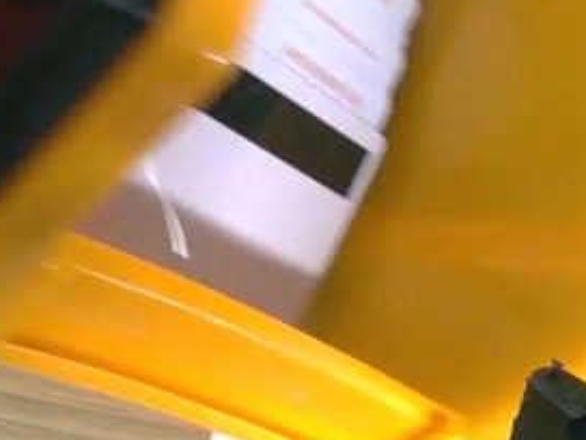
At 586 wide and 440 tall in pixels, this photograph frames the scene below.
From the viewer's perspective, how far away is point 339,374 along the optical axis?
0.519ft

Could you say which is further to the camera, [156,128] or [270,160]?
[270,160]

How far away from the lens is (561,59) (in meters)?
0.20

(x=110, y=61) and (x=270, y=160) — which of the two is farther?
(x=270, y=160)

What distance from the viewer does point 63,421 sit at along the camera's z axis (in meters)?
0.17

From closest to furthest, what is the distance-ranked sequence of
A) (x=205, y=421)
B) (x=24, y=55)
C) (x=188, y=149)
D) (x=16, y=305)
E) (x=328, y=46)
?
1. (x=24, y=55)
2. (x=16, y=305)
3. (x=205, y=421)
4. (x=188, y=149)
5. (x=328, y=46)

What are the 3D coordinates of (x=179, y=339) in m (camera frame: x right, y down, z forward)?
(-0.019, 0.019, 0.140)

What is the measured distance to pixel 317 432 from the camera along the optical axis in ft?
0.56

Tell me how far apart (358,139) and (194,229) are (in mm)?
50

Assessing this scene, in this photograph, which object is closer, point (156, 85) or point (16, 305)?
point (156, 85)

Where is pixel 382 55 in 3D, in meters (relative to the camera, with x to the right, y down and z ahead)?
(0.022, -0.041, 0.213)

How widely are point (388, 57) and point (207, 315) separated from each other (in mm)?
103

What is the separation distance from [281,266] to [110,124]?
0.10m

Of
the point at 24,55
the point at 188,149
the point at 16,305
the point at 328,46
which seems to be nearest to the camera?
the point at 24,55

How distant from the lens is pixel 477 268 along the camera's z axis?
0.623 feet

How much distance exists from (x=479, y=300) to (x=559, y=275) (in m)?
0.02

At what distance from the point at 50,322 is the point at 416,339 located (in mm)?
91

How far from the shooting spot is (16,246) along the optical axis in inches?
4.28

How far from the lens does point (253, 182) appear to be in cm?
18.7

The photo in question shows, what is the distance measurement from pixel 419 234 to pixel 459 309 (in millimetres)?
21

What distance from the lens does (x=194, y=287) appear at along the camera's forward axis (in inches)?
5.30

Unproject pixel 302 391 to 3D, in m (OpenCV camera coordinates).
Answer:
(0.001, 0.030, 0.159)

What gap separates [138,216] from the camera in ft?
0.56
